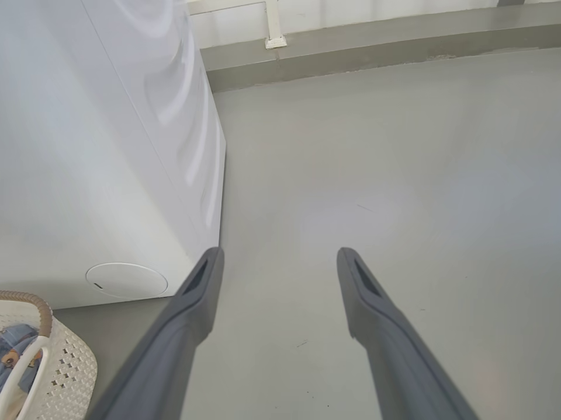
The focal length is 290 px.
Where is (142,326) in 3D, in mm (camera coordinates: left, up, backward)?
(207, -176, -420)

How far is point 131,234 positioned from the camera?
0.311 meters

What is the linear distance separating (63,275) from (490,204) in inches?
26.22

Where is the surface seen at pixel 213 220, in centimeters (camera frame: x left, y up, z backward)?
(11.1, -1.7, -47.1)

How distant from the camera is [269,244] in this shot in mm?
492

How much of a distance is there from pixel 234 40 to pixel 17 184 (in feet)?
2.883

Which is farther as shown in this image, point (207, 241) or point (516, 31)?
point (516, 31)

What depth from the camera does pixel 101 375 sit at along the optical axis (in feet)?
1.219

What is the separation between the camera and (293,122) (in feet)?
2.392

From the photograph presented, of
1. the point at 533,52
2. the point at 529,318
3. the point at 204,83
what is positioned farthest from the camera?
the point at 533,52

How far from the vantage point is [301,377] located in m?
0.354

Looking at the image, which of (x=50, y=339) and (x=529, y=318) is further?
(x=529, y=318)

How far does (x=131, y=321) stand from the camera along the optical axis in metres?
0.427

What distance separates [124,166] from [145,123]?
0.054 meters

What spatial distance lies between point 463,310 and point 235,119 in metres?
0.653

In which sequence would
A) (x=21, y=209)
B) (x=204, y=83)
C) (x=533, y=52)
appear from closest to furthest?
(x=21, y=209), (x=204, y=83), (x=533, y=52)

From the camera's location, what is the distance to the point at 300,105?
77.7 centimetres

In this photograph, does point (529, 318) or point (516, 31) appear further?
point (516, 31)

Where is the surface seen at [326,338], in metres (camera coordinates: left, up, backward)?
(-0.061, -0.170, -0.381)

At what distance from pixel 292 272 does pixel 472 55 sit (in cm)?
89.4

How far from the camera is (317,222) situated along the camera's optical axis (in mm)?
512

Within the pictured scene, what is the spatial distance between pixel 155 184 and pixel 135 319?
0.265 m

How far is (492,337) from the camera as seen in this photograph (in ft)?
1.164
